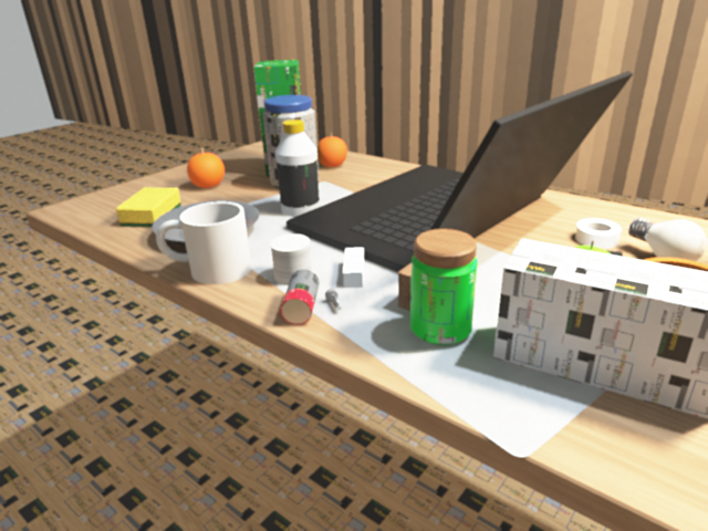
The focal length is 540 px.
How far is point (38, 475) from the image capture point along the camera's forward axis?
1269mm

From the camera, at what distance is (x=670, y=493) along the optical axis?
36.3 centimetres

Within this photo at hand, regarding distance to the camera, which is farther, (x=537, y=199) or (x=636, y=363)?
(x=537, y=199)

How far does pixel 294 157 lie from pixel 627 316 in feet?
1.643

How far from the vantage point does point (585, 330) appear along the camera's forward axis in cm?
44.0

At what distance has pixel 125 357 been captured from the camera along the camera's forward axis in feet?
5.452

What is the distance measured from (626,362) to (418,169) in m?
0.589

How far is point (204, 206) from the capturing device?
661mm

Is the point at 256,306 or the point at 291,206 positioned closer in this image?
the point at 256,306

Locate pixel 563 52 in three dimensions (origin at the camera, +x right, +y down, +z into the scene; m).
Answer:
(1.008, -1.024, 2.587)

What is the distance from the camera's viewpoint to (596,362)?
1.467 feet

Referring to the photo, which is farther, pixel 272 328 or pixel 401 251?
pixel 401 251

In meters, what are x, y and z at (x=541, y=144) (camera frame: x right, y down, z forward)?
(0.219, -0.142, 0.629)

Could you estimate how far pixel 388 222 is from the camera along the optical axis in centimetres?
75.0

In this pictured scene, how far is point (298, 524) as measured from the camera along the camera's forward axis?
1.129 meters

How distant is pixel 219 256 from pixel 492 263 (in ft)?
1.077

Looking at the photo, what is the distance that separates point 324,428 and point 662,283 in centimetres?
107.9
